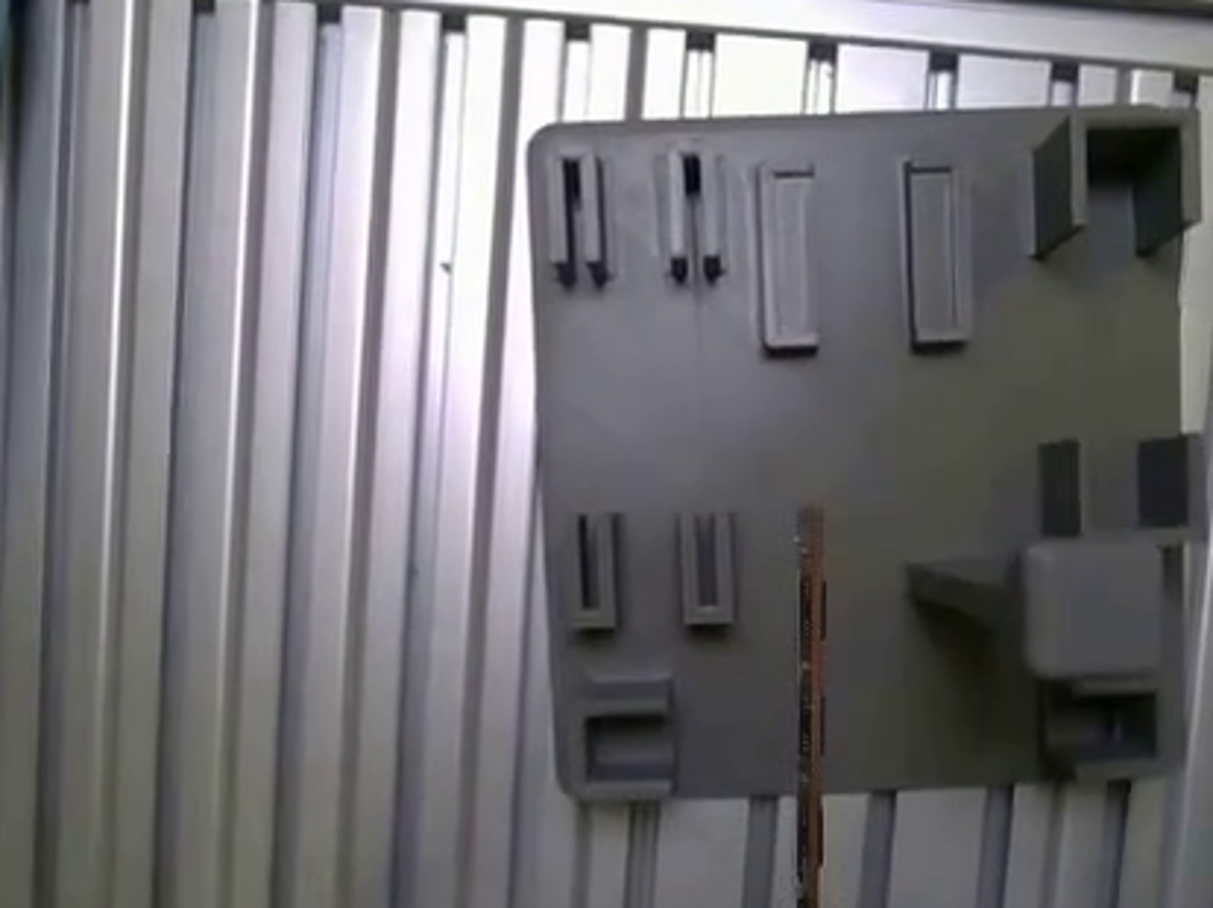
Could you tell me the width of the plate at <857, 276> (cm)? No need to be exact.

20 cm

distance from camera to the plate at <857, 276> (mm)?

365 mm

